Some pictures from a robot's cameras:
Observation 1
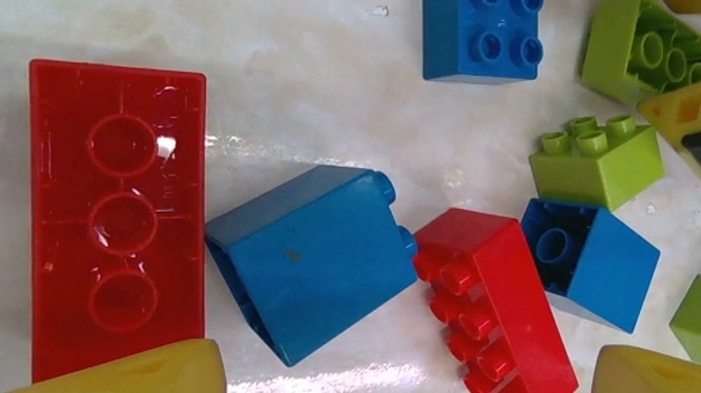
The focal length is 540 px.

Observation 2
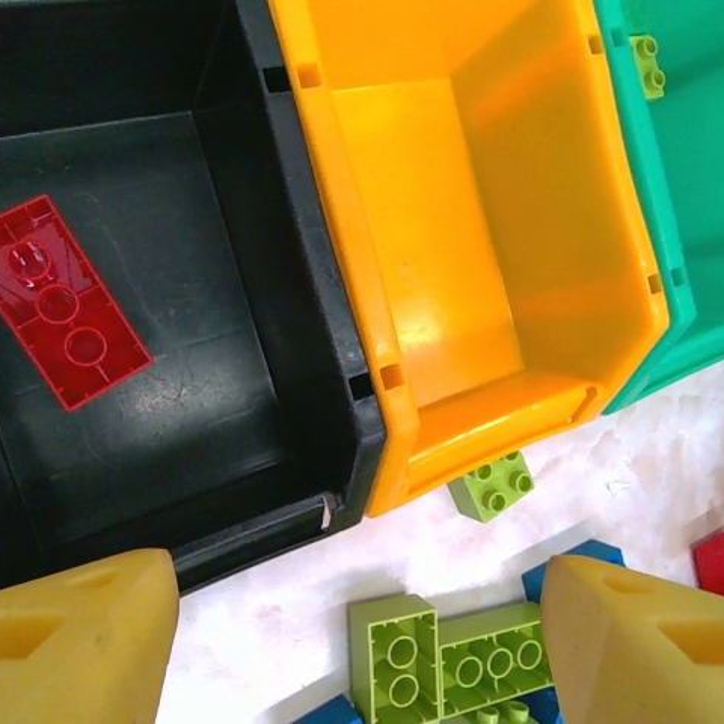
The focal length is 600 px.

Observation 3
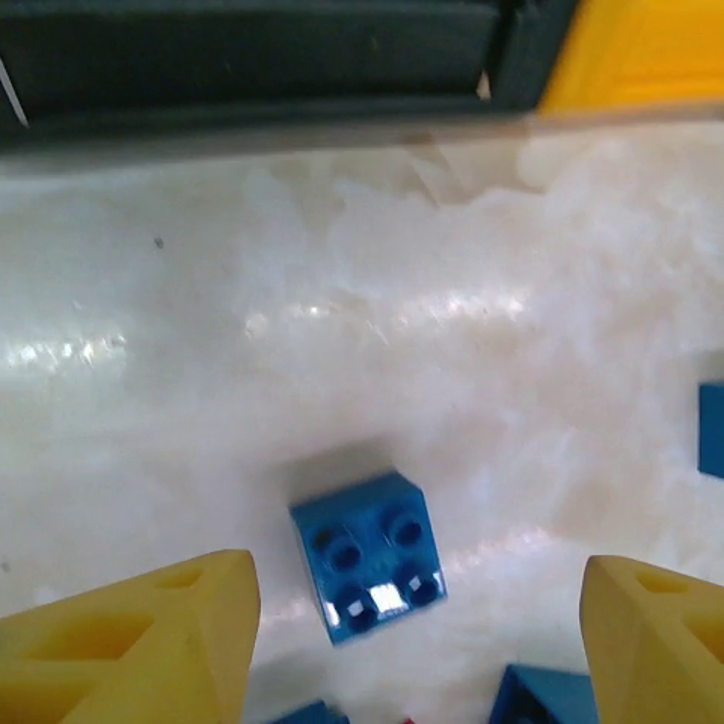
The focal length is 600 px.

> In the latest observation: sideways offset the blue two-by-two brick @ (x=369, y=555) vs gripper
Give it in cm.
1.2 centimeters left
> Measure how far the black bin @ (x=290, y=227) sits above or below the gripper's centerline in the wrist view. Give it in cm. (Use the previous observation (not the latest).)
3.3 centimeters up
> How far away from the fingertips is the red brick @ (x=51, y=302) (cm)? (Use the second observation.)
14.8 centimeters
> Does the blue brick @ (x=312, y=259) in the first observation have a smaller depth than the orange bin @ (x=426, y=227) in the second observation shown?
Yes
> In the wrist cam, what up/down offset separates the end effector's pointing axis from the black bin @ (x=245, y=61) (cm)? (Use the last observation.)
7.5 centimeters up
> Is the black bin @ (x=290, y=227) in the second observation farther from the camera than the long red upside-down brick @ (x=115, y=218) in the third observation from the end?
Yes
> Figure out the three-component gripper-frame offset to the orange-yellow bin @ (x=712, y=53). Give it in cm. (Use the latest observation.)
7.2 centimeters right / 7.8 centimeters up / 9.5 centimeters forward
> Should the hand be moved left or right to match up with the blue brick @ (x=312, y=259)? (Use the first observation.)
Left
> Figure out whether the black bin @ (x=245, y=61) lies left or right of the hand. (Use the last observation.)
Left
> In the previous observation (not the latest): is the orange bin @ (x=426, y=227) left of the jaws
No
